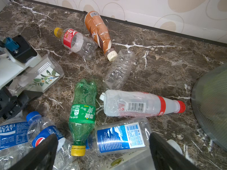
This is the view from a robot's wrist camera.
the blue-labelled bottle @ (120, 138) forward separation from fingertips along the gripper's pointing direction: 63 mm
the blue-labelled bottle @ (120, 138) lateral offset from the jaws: right: 37 mm
